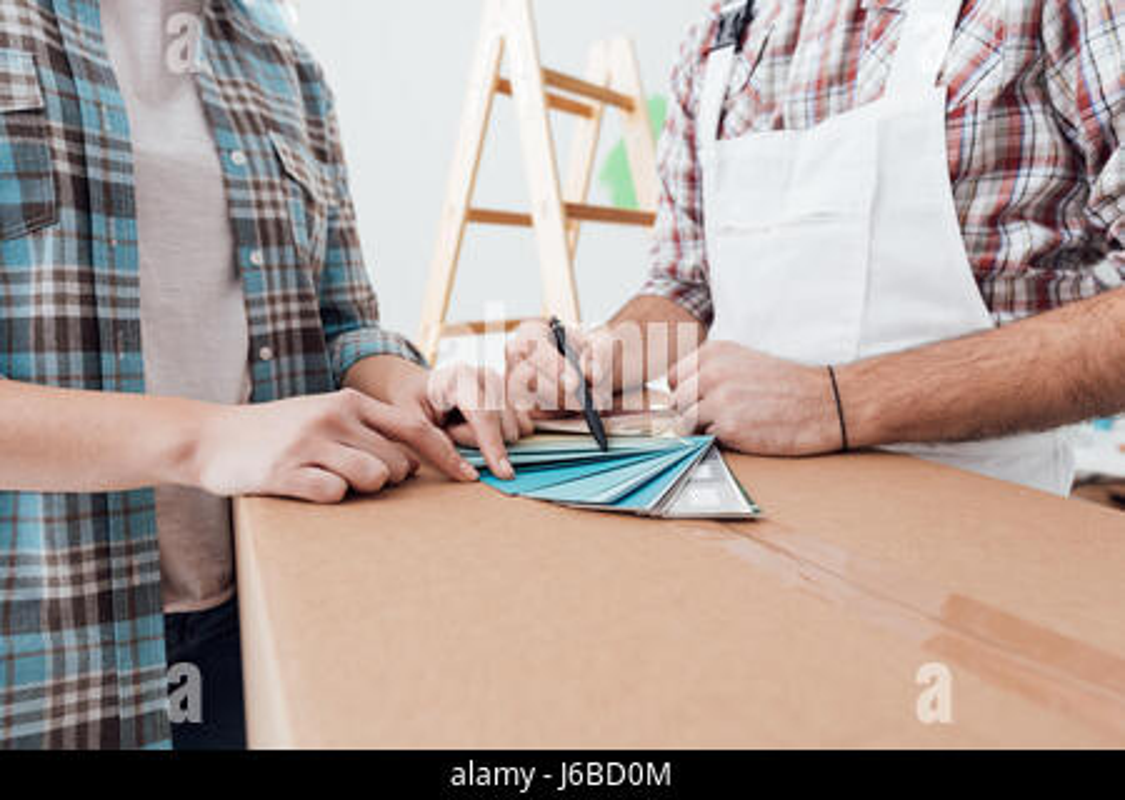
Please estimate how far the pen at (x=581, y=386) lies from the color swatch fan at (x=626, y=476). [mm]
Roughly 129 mm

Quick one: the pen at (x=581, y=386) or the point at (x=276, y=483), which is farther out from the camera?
The pen at (x=581, y=386)

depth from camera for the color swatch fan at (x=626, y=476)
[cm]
Roughly 53.8 cm

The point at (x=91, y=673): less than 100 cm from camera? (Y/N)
Y

